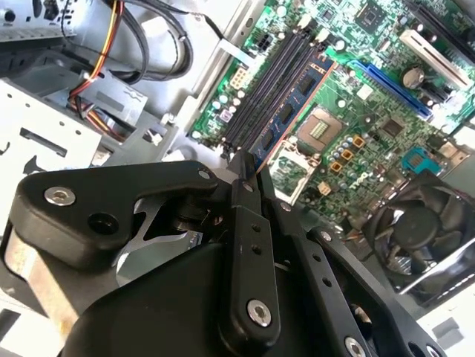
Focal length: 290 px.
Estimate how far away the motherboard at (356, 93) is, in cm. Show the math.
Real size ~ 25.2 cm
Opposite edges: (252, 31), (463, 158)
Apparent size = sqrt((463 - 252)**2 + (158 - 31)**2) = 246 px
Depth = focal length * real size / apparent size = 290 * 25.2 / 246 = 29.7 cm
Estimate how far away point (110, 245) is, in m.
0.07
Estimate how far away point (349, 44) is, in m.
0.28
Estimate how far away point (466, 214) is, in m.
0.23
